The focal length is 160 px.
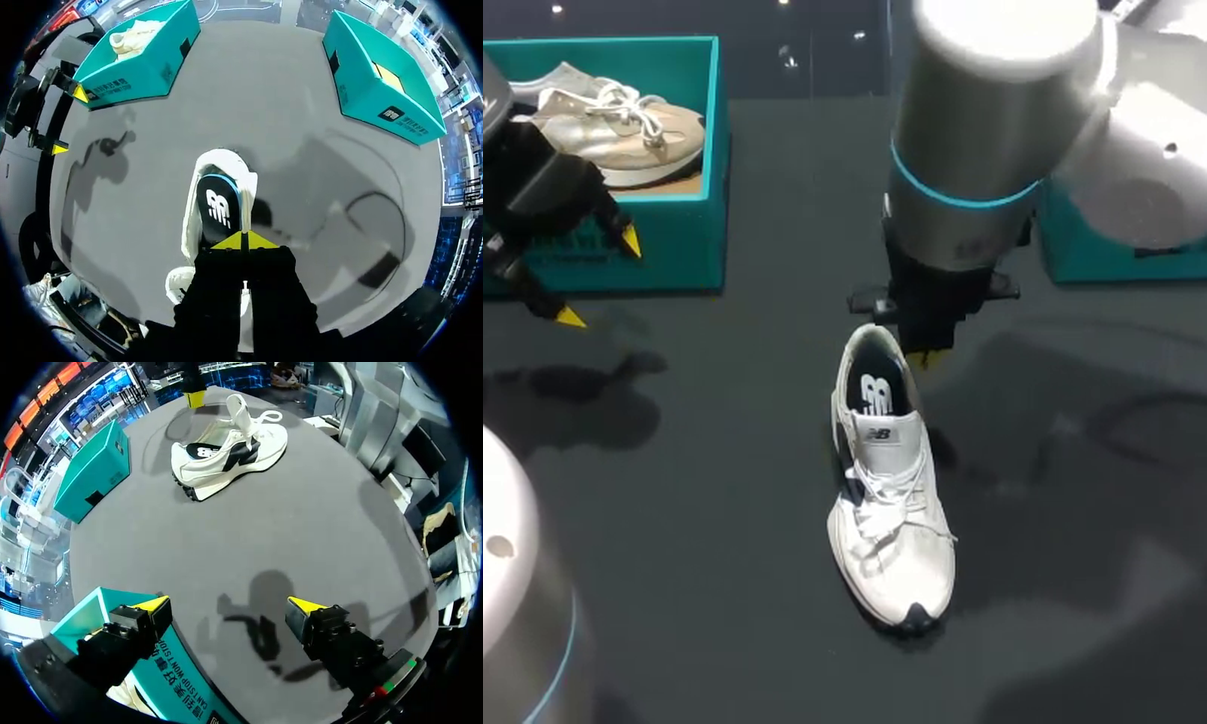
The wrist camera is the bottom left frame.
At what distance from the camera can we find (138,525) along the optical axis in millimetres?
324

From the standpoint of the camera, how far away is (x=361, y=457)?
50.1 centimetres

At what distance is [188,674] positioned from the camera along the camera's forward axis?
0.583 feet

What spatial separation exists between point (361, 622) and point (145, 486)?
1.930ft

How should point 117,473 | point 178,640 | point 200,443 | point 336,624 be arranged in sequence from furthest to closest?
point 117,473, point 200,443, point 178,640, point 336,624

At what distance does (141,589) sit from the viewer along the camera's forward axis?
0.894ft

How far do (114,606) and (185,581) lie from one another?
0.467 ft

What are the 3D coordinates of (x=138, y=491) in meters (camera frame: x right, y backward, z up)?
(-0.265, -0.362, 0.138)

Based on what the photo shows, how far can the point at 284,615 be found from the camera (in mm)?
233

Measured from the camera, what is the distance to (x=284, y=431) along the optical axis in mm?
309

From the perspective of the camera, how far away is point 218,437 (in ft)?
0.93

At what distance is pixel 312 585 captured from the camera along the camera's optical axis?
24.3 cm

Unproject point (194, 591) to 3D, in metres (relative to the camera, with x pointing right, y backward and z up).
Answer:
(-0.073, -0.262, -0.084)

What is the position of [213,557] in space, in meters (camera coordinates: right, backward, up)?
(-0.040, -0.279, -0.025)

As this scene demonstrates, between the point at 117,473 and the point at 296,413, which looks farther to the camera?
the point at 296,413

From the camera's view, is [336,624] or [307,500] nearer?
[336,624]

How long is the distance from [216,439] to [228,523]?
185 mm

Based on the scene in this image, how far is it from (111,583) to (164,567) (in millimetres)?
167

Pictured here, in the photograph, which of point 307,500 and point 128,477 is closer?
point 307,500

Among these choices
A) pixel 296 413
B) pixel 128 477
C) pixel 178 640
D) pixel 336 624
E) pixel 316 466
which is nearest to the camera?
pixel 336 624

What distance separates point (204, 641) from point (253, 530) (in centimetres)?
21.6

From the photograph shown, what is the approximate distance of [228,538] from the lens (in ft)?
0.94

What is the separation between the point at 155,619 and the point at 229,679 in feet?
0.78
